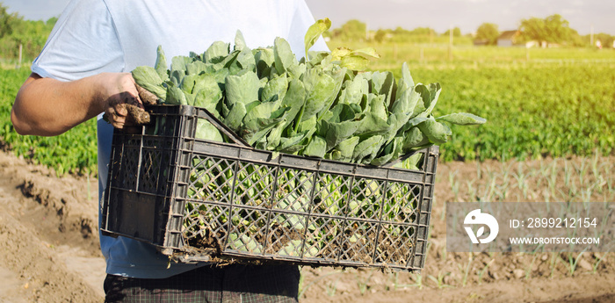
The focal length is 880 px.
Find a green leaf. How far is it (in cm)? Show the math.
Pixel: (316, 92)
Edge pixels: (308, 119), (322, 72)
Apparent size = √((322 − 308)² + (119 − 72)²) = 49 px
Physical size ≈ 9.9 cm
Depth = focal length × physical size ÷ apparent size = 880 × 9.9 ÷ 49 = 177.8 cm
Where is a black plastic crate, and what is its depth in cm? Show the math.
Pixel: (263, 200)
Edge pixels: (110, 176), (426, 224)
Apparent size = √((426 − 110)² + (224 − 176)²) = 320 px
Physical size ≈ 66.4 cm
Depth = focal length × physical size ÷ apparent size = 880 × 66.4 ÷ 320 = 182.6 cm
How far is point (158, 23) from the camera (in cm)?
210.8
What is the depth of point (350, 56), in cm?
197.7
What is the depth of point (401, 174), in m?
1.959
